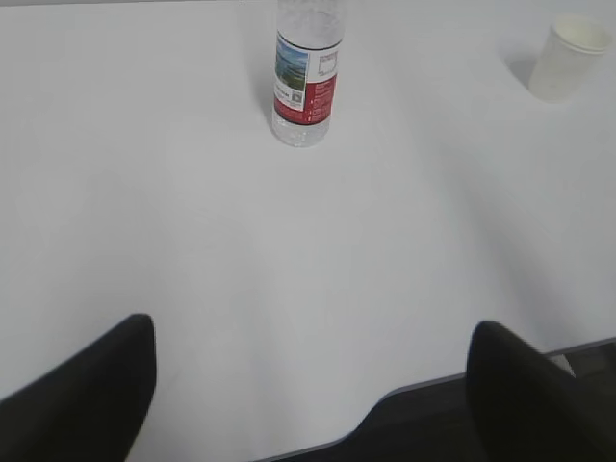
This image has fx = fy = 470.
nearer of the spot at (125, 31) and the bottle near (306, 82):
the bottle near (306, 82)
